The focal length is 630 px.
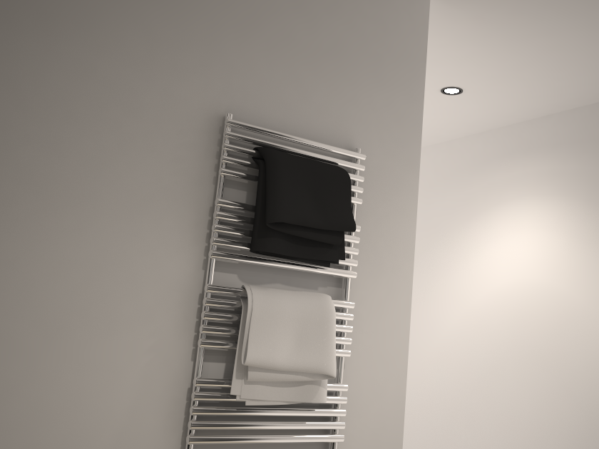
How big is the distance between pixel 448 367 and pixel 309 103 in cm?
224

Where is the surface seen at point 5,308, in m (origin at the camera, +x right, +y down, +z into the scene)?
(-0.66, 0.19, 1.41)

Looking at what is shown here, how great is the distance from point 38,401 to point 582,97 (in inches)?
106

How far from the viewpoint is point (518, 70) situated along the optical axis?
9.08 feet

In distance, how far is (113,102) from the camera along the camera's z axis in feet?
5.17

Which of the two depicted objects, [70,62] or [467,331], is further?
[467,331]

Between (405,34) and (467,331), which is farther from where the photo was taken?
(467,331)

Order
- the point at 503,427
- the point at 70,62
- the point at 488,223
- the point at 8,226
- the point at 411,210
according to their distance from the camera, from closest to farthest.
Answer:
1. the point at 8,226
2. the point at 70,62
3. the point at 411,210
4. the point at 503,427
5. the point at 488,223

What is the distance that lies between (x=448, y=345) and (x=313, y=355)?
2.12 meters

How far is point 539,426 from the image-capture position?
3073 millimetres

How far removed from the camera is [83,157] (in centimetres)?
153

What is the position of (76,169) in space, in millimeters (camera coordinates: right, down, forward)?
(-540, -132, 1516)

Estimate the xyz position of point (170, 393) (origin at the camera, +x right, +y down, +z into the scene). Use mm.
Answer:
(-324, 424, 1602)

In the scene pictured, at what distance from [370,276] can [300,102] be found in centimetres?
58

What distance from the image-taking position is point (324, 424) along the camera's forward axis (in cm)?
178

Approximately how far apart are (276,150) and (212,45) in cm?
34

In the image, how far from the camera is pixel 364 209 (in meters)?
1.97

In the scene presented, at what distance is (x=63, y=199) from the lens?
4.91 feet

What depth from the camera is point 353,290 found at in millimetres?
1925

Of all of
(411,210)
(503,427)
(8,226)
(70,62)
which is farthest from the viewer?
(503,427)

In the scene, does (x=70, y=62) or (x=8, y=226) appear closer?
(x=8, y=226)

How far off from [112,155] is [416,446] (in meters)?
2.86

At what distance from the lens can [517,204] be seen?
3376 millimetres
